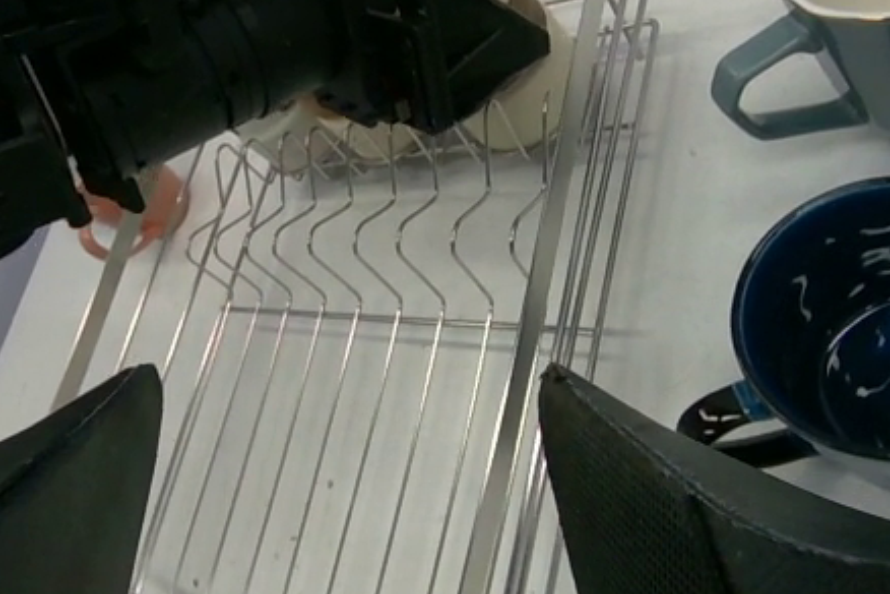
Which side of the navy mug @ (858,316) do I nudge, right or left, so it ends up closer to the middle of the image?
right
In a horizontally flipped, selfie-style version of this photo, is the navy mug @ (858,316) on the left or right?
left
